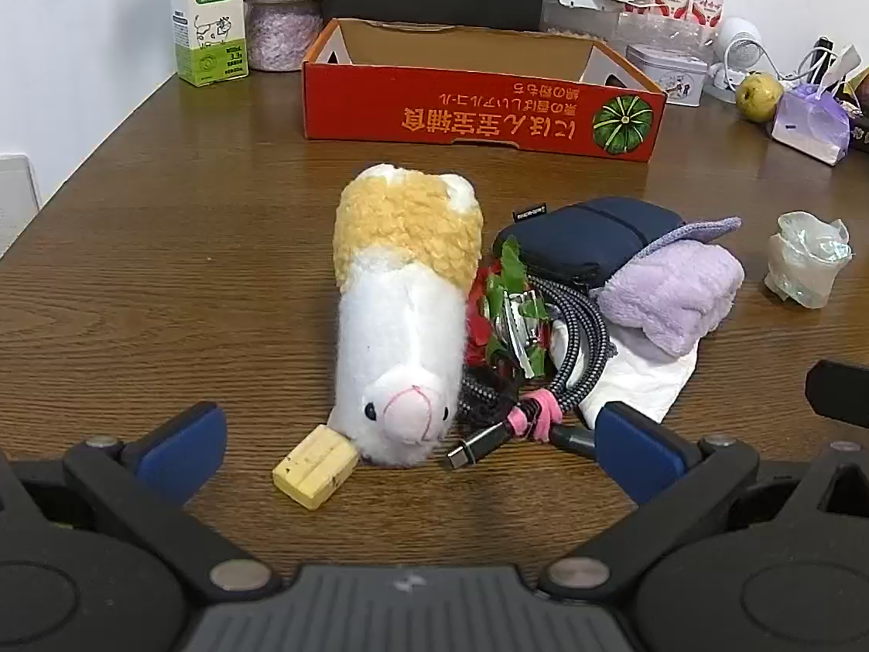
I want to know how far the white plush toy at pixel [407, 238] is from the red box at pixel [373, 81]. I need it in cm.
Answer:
29.6 centimeters
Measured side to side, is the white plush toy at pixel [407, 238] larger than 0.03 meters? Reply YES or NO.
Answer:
YES
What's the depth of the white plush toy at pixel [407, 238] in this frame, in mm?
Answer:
213 millimeters
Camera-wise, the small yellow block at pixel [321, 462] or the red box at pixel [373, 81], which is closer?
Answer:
the small yellow block
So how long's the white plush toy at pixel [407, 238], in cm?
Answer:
11.4 centimeters
